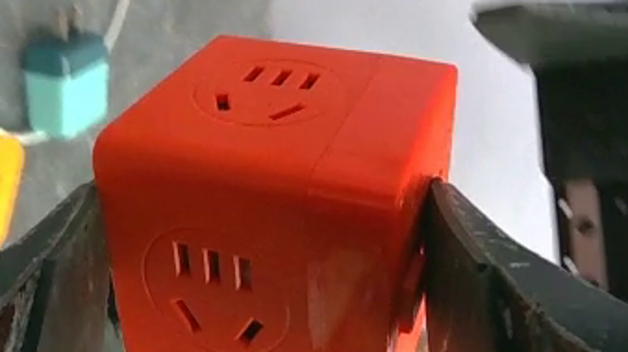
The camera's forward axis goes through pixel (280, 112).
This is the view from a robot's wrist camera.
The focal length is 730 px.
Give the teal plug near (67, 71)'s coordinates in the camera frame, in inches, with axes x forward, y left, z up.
(13.7, 4.0, 0.8)
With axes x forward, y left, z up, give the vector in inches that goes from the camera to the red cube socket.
(4.7, 0.1, -0.5)
